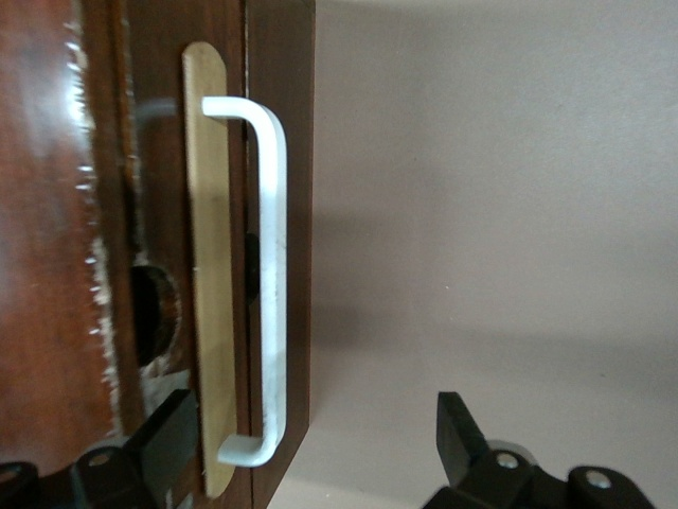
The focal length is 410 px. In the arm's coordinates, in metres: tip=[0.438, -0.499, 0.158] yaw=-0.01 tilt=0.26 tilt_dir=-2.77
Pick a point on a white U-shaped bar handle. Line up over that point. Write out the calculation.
White U-shaped bar handle: at (241, 450)
Where the gripper would land: (380, 299)
Offset right in the picture: about -0.043 m
Offset up in the picture: about -0.032 m
Picture right, in the arm's axes = (cos(yaw), sin(yaw)) = (cos(-0.01), sin(-0.01)) = (1.000, -0.010)
Picture up, in the arm's axes = (-sin(yaw), cos(yaw)) = (0.010, 1.000)
Move = offset right * picture right + offset up * picture up = -0.043 * (1.000, -0.010) + (-0.032) * (0.010, 1.000) = (-0.043, -0.032) m
Target = tip + move = (0.438, -0.499) + (-0.043, -0.032) = (0.395, -0.531) m
Distance to move = sqrt((-0.043)^2 + (-0.032)^2) = 0.054 m
Already lined up (within 0.02 m)? 0.054 >= 0.02, so no
